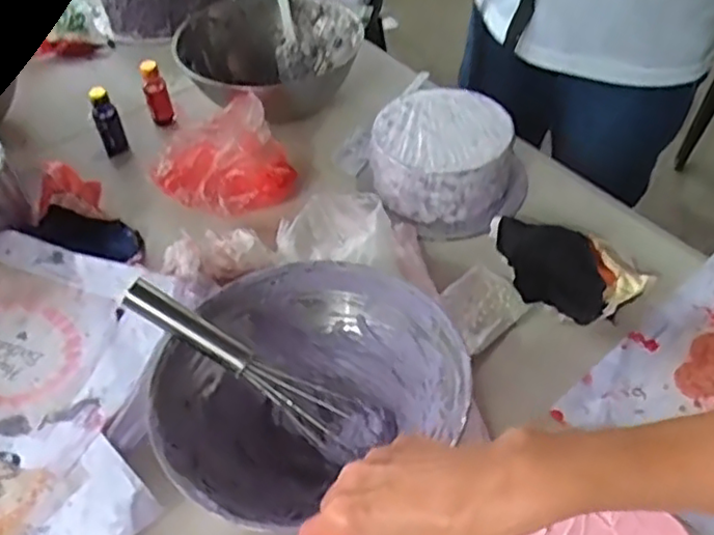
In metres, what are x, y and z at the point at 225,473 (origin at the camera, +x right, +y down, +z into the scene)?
(-0.102, 0.160, 0.528)

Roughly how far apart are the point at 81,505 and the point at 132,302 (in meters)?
0.161

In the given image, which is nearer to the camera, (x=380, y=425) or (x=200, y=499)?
(x=200, y=499)

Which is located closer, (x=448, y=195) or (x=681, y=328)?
(x=681, y=328)

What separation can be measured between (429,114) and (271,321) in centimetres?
30.7

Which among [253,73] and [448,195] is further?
[253,73]

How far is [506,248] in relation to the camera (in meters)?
0.679

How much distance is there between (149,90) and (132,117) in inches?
2.13

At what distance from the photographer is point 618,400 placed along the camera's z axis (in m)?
0.591

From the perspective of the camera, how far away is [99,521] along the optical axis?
51.3 cm

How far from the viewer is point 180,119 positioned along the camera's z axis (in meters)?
0.916

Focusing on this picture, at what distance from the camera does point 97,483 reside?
53.3cm

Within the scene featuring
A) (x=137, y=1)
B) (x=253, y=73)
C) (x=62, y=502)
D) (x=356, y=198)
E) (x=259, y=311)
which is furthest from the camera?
(x=137, y=1)

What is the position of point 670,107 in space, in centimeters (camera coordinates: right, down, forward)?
(39.2, -20.0, 84.9)

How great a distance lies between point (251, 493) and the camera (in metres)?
0.524

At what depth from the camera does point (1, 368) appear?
63.2 centimetres

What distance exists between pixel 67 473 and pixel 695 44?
2.661 feet

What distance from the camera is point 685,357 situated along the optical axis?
61.6 centimetres

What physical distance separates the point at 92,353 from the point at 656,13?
0.707 meters

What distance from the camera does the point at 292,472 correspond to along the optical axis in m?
0.553

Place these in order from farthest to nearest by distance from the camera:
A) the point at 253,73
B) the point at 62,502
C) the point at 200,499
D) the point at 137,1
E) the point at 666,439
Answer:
the point at 137,1 → the point at 253,73 → the point at 62,502 → the point at 200,499 → the point at 666,439

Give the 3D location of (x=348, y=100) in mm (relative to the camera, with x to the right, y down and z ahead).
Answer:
(-12, -220, 891)

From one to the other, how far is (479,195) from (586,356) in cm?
20.0
